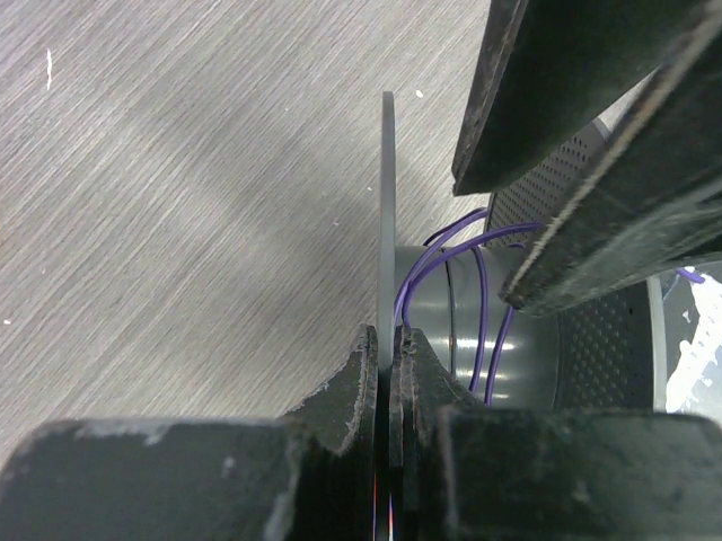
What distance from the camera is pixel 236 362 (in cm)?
33.0

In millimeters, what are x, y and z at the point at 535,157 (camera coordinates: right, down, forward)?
(39, -26, 107)

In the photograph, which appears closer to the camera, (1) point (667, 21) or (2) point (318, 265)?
(1) point (667, 21)

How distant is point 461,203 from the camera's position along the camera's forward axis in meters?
0.356

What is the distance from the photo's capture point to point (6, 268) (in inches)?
12.36

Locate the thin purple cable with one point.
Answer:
(483, 310)

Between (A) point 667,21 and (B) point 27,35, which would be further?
(B) point 27,35

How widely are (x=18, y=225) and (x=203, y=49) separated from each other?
0.530 feet

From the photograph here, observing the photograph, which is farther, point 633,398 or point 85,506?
point 633,398

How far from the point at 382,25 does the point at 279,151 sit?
0.122m

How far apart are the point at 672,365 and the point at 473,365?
0.299m

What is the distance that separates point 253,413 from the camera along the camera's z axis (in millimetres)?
330

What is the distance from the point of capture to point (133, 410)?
0.320 metres

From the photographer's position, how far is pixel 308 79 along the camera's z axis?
1.129 feet

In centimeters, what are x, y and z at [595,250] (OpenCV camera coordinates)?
(3.5, -0.3, 7.0)

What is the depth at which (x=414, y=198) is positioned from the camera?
1.153ft

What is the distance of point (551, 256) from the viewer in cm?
7.9

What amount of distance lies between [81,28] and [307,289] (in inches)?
8.66
